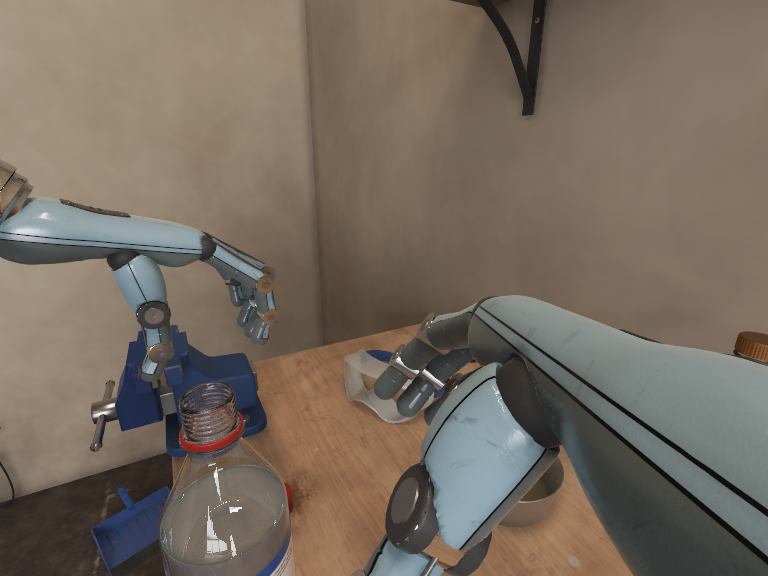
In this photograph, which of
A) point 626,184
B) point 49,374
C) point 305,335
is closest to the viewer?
point 626,184

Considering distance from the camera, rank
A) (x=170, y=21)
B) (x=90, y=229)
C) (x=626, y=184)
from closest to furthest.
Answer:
(x=90, y=229) < (x=626, y=184) < (x=170, y=21)

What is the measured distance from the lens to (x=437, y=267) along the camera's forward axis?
0.986 meters

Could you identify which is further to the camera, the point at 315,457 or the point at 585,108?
the point at 585,108

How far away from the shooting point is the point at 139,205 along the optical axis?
1.421 meters

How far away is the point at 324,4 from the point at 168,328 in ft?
4.729

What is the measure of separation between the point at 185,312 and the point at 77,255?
4.859 feet

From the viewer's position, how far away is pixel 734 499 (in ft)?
0.154

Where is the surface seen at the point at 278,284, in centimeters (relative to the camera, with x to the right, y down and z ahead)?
(-47.9, -1.6, 175.8)

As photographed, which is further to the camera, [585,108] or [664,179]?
[585,108]

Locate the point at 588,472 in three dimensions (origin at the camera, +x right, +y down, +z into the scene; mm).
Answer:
(36, 32, 68)

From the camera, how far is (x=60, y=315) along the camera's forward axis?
1401 mm

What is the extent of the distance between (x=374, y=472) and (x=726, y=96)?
1.973 ft

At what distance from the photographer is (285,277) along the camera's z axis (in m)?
1.765

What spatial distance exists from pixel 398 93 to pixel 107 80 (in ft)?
3.290

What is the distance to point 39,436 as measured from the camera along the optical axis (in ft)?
4.845

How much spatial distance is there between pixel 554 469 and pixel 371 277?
959 mm

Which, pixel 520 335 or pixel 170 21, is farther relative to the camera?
pixel 170 21

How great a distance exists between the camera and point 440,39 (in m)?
0.846

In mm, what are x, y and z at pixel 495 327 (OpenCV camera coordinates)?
(36, 13, 125)

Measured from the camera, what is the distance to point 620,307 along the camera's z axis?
1.919 ft

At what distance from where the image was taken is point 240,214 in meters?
1.597

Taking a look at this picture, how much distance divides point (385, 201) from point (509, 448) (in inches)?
43.98
